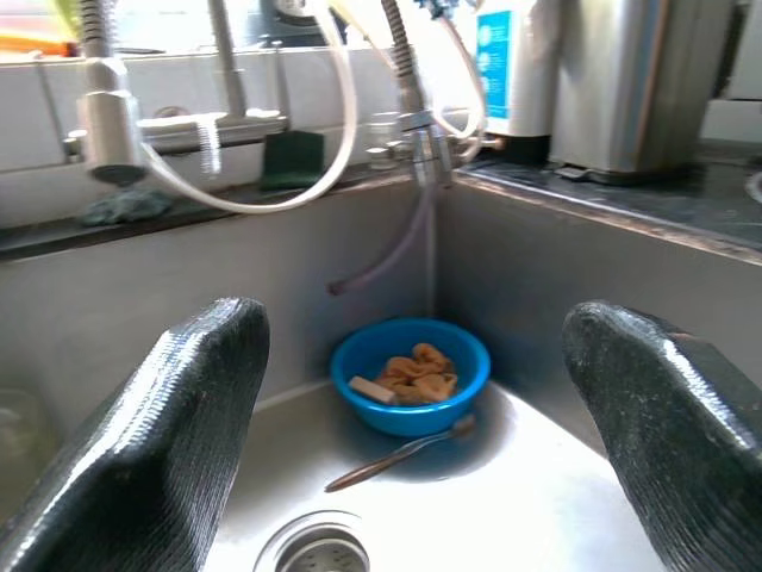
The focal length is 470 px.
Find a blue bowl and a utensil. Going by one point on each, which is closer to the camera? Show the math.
Blue bowl: at (363, 354), depth: about 54.8 cm
Utensil: at (464, 426), depth: about 48.1 cm
Compare the depths: 48.1 < 54.8
Closer: utensil
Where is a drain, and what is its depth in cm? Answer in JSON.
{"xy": [316, 542], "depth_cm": 39.1}
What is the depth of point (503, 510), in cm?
40.4
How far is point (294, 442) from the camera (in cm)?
48.9
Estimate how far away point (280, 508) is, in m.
0.42
